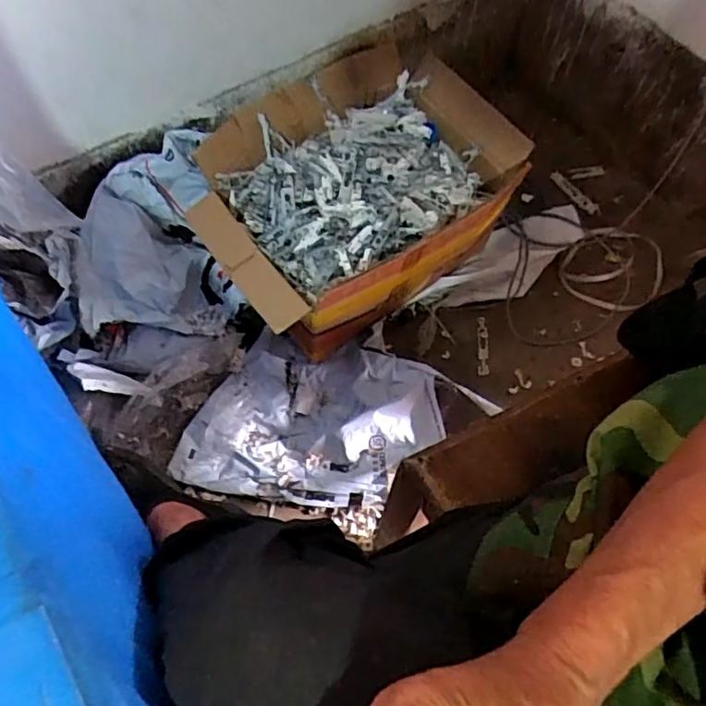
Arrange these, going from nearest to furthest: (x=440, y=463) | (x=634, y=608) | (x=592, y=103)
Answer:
1. (x=634, y=608)
2. (x=440, y=463)
3. (x=592, y=103)

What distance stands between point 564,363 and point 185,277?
690 mm

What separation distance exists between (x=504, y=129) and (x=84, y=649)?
3.136ft

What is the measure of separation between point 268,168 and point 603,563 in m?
0.831

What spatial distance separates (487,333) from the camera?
1.084 m

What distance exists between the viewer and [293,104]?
975 millimetres

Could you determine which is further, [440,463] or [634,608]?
[440,463]

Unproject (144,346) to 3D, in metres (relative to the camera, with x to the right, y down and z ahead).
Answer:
(-0.336, -0.010, 0.937)

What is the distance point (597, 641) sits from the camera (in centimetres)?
27.3

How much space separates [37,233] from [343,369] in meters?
0.506

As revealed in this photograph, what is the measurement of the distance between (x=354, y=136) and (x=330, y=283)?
268mm

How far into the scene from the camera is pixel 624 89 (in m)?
1.140

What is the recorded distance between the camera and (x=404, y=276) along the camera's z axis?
3.048ft

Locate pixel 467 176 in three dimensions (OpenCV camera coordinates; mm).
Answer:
(196, -303, 998)

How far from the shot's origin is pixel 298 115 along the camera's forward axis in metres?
0.978

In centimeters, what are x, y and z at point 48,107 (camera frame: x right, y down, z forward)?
(-41.7, -33.6, 79.4)

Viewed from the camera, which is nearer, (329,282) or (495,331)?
(329,282)

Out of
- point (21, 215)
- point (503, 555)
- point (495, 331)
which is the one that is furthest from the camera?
point (495, 331)

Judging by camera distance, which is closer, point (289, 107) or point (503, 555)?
point (503, 555)

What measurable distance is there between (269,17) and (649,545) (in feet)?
3.489

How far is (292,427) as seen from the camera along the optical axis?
99.1 centimetres

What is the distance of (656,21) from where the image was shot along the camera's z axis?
1.089m

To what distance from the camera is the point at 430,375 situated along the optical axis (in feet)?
3.123
